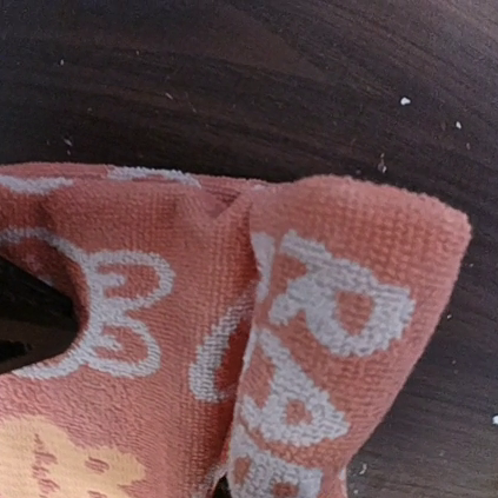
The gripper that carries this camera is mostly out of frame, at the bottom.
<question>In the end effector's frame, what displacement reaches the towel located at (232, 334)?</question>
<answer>0.7 cm to the left, then 3.7 cm up, then 1.9 cm forward</answer>
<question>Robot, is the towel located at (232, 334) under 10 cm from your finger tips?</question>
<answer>yes</answer>
